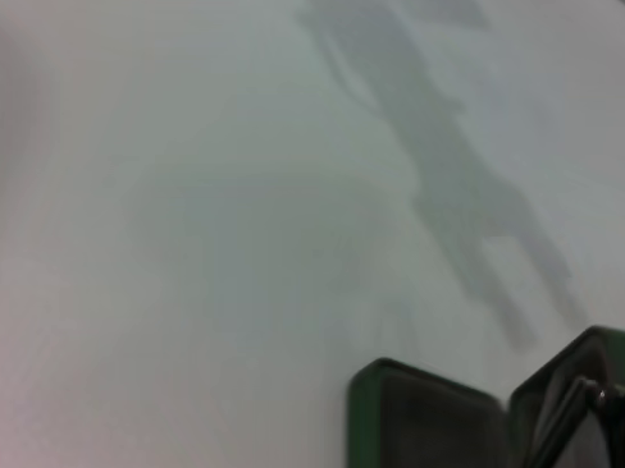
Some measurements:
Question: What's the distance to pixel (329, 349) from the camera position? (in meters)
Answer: Somewhere near 0.27m.

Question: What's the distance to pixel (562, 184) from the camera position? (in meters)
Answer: Somewhere near 0.42m.

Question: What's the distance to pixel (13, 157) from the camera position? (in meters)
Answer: Somewhere near 0.25m.

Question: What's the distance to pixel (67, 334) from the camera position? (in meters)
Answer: Somewhere near 0.23m.

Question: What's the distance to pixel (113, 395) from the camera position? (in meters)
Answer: Somewhere near 0.22m.

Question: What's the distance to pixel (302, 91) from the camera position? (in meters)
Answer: Somewhere near 0.34m.

